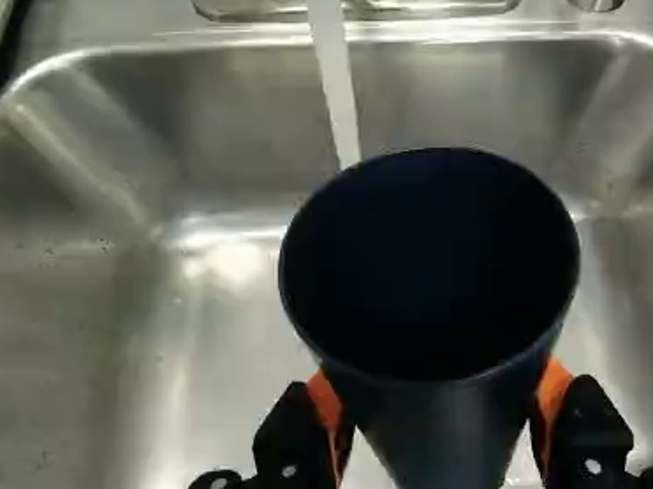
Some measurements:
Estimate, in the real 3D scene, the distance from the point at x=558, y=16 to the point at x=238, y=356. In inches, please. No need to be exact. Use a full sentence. distance from the point at x=558, y=16 to the point at x=238, y=356 is roughly 17 inches
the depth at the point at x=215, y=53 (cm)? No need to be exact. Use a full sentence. Relative to the camera, the point at x=215, y=53 sits at a depth of 37 centimetres.
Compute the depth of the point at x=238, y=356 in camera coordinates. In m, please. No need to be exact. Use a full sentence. The z-distance from the camera to the point at x=238, y=356 is 0.46 metres.
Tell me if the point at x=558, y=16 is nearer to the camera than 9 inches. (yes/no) No
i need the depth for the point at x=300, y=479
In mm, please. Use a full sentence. The distance from the camera to the point at x=300, y=479 is 119 millimetres.
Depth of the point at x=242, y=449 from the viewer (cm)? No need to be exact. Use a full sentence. The point at x=242, y=449 is at a depth of 42 centimetres.
